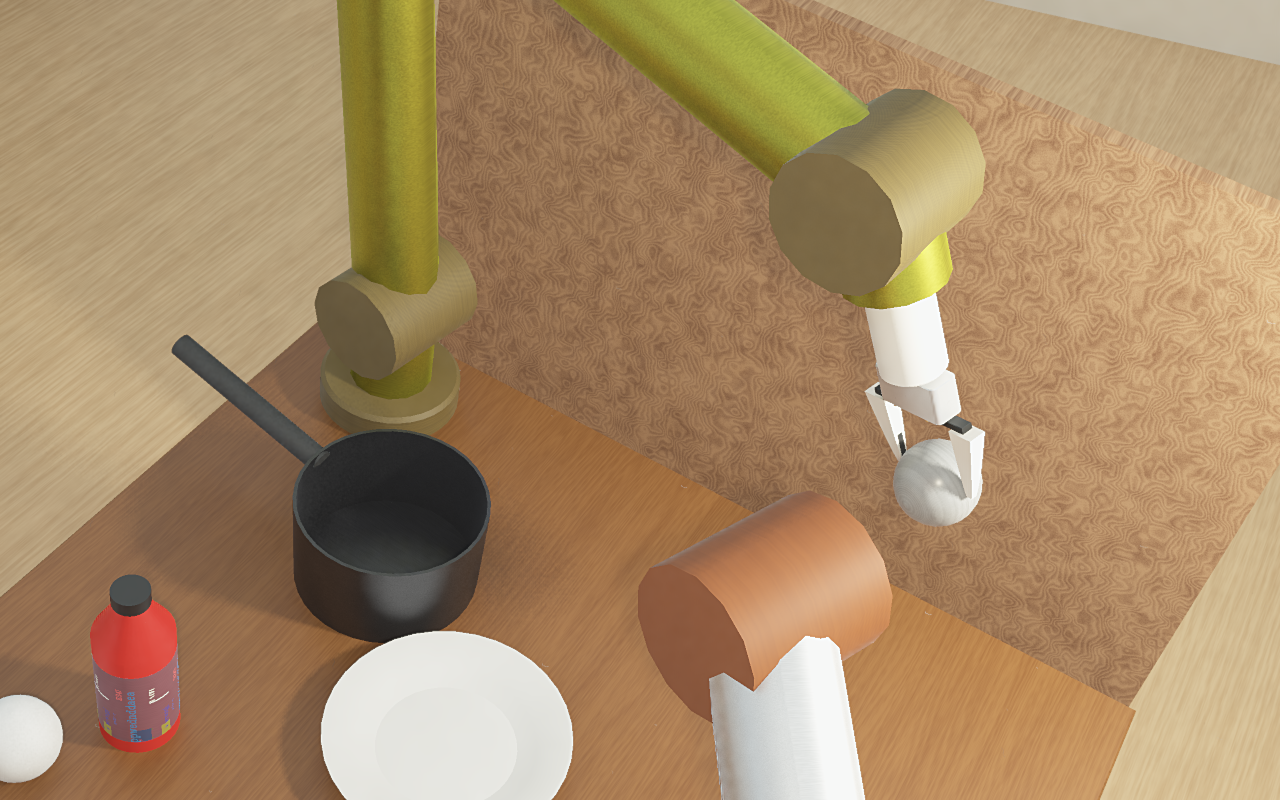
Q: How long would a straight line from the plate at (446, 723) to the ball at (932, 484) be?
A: Approximately 0.46m.
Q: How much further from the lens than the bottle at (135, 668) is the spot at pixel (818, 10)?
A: Approximately 0.21m.
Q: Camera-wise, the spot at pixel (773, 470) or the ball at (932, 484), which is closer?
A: The ball at (932, 484).
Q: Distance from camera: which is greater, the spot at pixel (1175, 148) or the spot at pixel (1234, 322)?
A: The spot at pixel (1175, 148).
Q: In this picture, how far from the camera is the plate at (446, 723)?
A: Approximately 1.43m.
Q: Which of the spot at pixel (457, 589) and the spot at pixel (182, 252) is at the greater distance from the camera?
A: The spot at pixel (182, 252).
